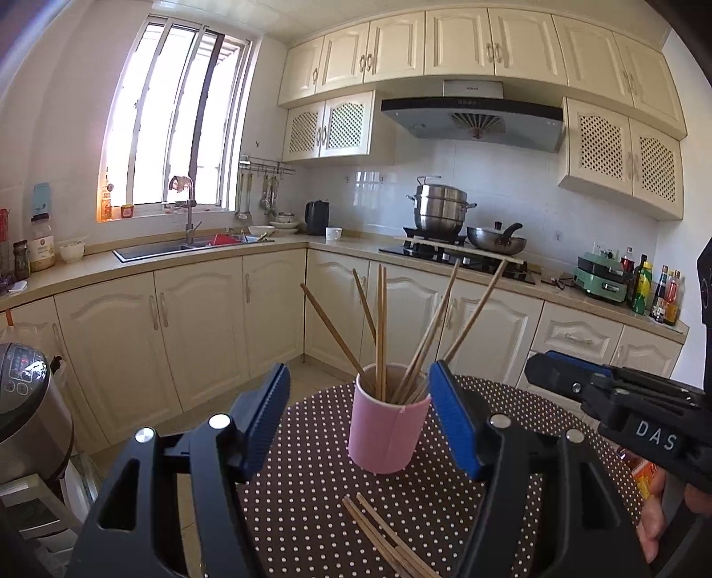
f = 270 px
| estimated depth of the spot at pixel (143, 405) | 31.8 in |
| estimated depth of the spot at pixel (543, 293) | 35.6 in |
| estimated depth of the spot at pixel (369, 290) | 53.0 in |
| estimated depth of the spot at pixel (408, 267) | 47.4 in |
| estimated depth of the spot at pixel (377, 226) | 75.5 in |
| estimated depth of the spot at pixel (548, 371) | 4.8 in |
